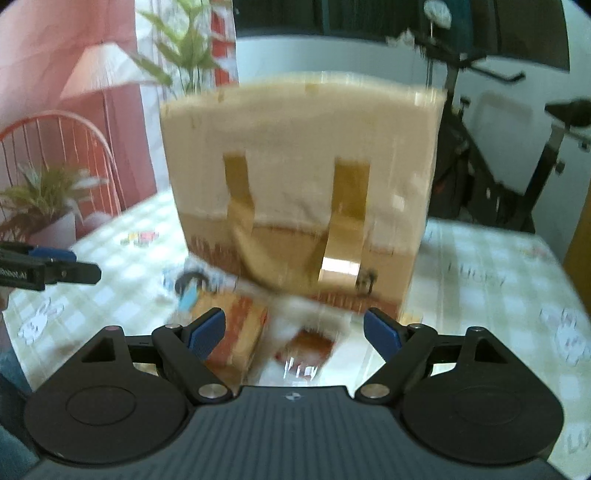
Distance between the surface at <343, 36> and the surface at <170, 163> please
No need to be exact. 55 in
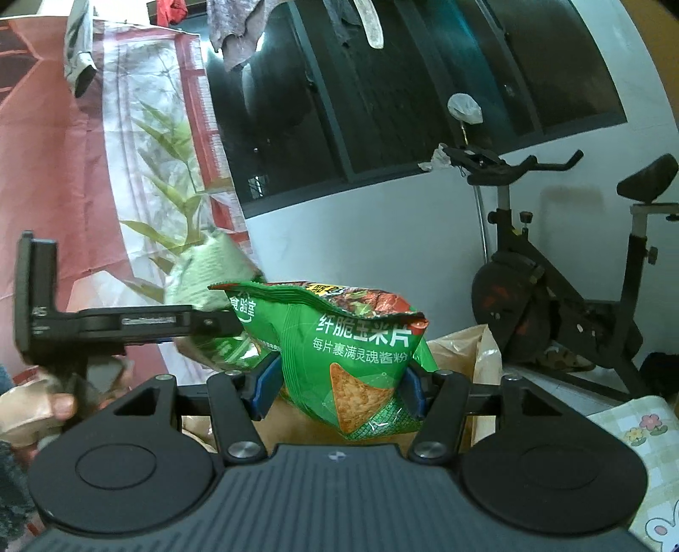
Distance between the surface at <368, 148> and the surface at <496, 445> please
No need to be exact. 63 in
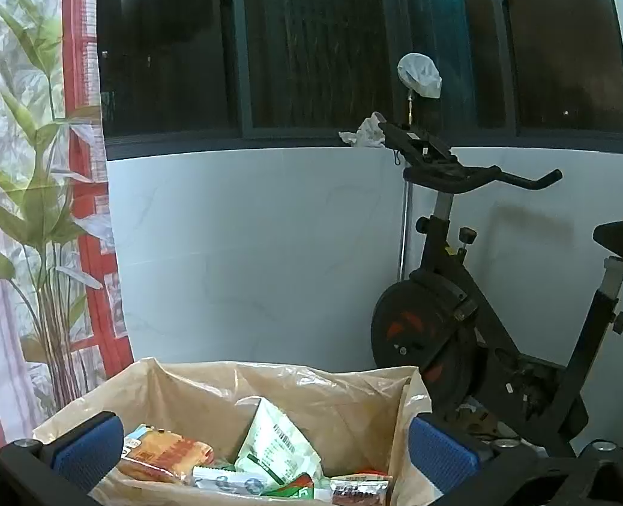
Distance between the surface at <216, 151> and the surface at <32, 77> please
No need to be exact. 28 in
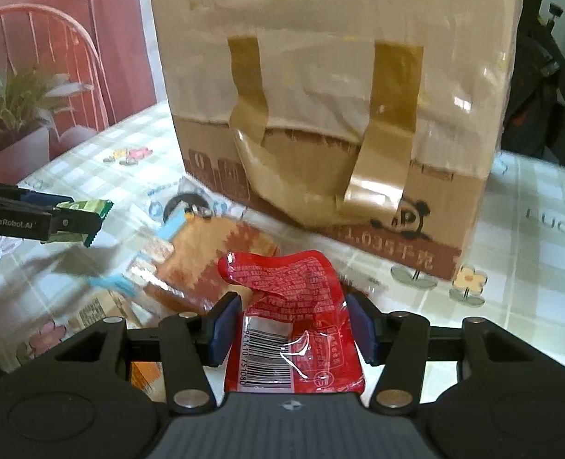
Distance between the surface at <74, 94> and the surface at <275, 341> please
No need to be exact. 25 in
